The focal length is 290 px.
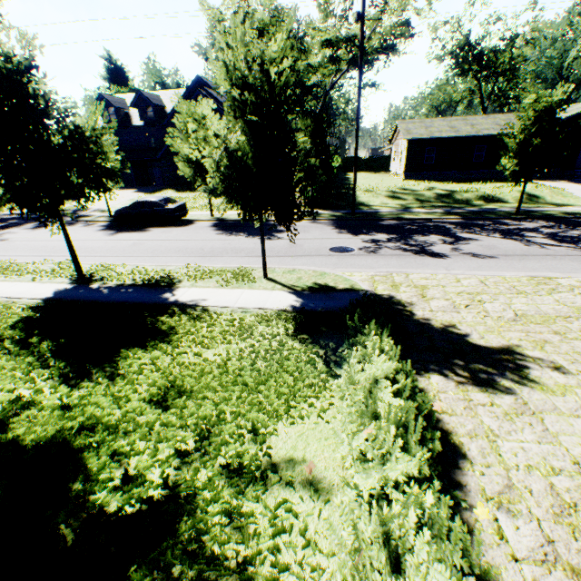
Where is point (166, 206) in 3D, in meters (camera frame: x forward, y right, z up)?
(18.45, -7.87, 5.33)

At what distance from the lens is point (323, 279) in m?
9.25

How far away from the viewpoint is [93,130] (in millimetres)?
9453

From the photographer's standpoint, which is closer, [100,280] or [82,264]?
[100,280]

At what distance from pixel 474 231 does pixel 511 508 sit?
14466 mm

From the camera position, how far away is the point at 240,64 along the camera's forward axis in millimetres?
7004

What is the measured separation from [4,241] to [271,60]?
18454 millimetres

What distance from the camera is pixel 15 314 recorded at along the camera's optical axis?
7762mm

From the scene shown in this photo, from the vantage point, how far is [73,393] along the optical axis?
444 centimetres

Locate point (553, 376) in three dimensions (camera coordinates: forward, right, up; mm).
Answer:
(4762, 4308, -1406)

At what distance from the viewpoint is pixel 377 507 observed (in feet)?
8.14

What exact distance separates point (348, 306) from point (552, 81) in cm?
11636

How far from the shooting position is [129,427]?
3732 mm

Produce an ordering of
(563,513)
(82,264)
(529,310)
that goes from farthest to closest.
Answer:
(82,264) > (529,310) > (563,513)

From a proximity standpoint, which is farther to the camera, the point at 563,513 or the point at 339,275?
the point at 339,275

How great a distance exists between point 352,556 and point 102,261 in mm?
13427

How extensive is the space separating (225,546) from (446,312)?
6.65 m

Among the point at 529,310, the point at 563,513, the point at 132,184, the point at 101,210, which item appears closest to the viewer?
the point at 563,513

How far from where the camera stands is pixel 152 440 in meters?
3.51

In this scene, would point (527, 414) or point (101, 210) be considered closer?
point (527, 414)

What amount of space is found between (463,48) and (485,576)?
66651 millimetres

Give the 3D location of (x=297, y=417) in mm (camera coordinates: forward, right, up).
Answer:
(3977, 93, -1734)

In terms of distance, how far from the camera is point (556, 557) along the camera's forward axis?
244cm
